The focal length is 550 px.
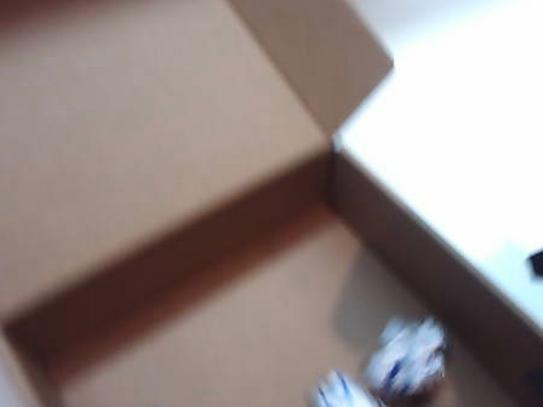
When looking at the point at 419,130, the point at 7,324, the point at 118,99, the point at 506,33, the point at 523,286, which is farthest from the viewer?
the point at 506,33

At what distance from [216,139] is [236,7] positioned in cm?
9.1

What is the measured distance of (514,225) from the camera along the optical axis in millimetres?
361

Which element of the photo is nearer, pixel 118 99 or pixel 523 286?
pixel 118 99

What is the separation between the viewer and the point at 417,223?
29.6 cm

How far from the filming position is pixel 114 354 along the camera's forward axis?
0.30m

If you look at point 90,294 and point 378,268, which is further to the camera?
point 378,268

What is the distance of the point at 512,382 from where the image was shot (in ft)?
0.96

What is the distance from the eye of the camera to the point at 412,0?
1.639 feet

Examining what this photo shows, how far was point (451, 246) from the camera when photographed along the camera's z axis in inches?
11.19

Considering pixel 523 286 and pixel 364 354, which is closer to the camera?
pixel 364 354

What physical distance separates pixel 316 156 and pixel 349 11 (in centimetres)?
8.4

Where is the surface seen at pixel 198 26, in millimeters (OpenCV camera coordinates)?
(-43, -105, 330)

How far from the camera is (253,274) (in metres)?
0.33

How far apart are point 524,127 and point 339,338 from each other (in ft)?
0.75

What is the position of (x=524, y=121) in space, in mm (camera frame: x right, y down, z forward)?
(194, -63, 416)

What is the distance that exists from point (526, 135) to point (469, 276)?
18.0 cm

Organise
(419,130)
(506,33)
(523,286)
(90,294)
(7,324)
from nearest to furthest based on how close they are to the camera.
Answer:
(7,324), (90,294), (523,286), (419,130), (506,33)

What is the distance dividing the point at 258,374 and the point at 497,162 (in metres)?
0.23

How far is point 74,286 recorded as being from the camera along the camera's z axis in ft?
0.89

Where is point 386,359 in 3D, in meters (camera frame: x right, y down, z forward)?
(0.060, 0.081, 0.282)

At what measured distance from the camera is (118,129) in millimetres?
298

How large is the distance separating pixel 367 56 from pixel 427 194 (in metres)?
0.11
